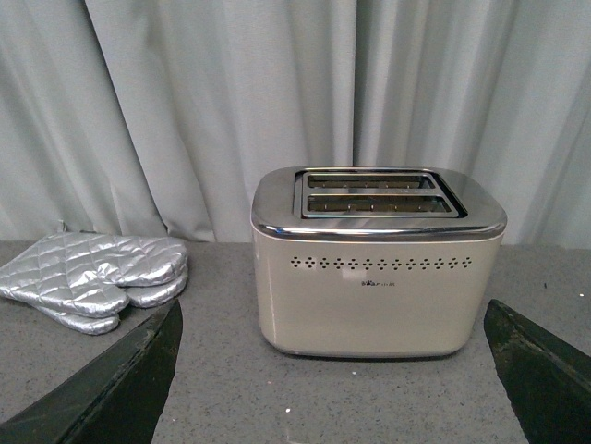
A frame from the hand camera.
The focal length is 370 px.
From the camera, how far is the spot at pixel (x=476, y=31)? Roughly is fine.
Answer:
Depth: 471 mm.
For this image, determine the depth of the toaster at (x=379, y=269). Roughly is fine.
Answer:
Its depth is about 343 mm.
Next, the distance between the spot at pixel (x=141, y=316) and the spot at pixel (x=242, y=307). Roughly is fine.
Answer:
Looks like 133 mm.
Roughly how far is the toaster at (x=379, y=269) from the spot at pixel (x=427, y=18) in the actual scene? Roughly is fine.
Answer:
Best guess: 387 mm.
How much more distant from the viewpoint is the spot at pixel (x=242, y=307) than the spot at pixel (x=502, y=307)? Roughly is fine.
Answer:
It's 405 mm farther away.
